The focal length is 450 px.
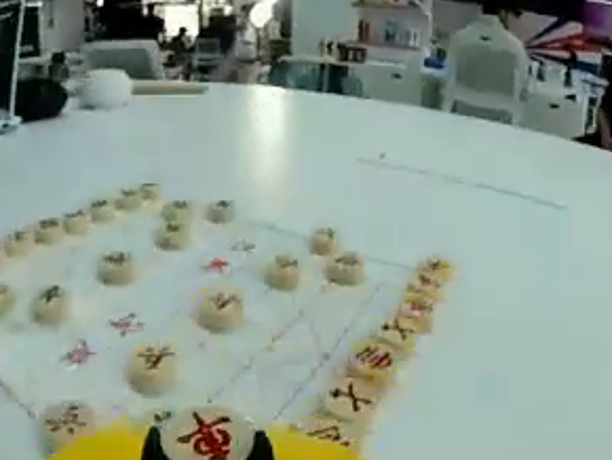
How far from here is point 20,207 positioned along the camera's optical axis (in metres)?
0.378

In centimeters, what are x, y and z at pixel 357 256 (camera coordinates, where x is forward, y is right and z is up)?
(31.7, 3.7, -1.8)

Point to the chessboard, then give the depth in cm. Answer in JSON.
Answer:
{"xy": [258, 342], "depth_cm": 24.0}

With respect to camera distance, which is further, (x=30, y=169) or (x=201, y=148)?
(x=201, y=148)

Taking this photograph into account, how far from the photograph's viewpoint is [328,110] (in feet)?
3.049

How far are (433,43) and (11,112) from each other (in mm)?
4294

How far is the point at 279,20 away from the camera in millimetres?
4676

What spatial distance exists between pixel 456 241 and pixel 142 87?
104.2 cm

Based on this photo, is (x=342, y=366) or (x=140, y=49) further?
(x=140, y=49)

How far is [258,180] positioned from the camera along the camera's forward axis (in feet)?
1.613

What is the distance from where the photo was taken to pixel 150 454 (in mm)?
94

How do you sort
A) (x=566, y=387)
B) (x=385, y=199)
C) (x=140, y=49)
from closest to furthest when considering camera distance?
(x=566, y=387) < (x=385, y=199) < (x=140, y=49)

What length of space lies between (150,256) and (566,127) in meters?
3.103

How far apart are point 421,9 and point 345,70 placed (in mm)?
1066

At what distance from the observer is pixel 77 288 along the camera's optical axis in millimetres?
265

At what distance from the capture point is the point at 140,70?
1.601 metres

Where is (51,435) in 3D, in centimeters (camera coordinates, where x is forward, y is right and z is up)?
(14.6, -9.8, -8.6)

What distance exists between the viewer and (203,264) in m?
0.313
